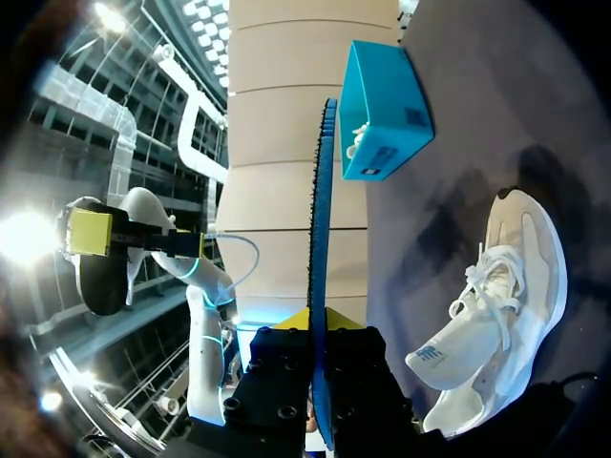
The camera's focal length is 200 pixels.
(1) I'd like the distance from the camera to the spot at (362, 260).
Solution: Close to 175 cm.
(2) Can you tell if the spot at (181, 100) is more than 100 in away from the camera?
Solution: Yes.
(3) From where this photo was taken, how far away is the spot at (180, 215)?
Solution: The spot at (180, 215) sits about 554 cm away.
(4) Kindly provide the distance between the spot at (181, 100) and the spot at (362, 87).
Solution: Roughly 652 cm in a straight line.
